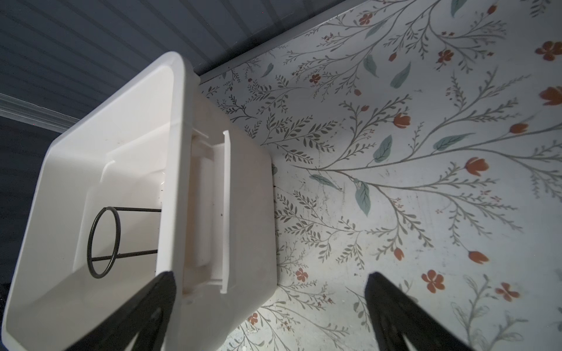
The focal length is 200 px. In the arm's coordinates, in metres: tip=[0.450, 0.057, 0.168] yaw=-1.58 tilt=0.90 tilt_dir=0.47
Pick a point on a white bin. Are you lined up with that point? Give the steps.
White bin: at (157, 150)
Going straight down, the gripper lands at: (336, 255)
Offset right in the image ≈ -0.228 m
Offset up in the image ≈ 0.135 m
Image right, in the arm's axes = (cos(yaw), sin(yaw)) = (cos(-1.58), sin(-1.58)) = (-0.009, -1.000)
Image up, in the arm's axes = (-sin(yaw), cos(yaw)) = (1.000, -0.009)
Move = offset right × image right + offset up × image up = -0.228 × (-0.009, -1.000) + 0.135 × (1.000, -0.009) = (0.137, 0.227) m
Target = tip + move = (0.450, 0.057) + (0.137, 0.227) = (0.587, 0.284) m
Distance to move = √(0.137² + 0.227²) = 0.265 m
Lined up (within 0.02 m)? 0.265 ≥ 0.02, so no
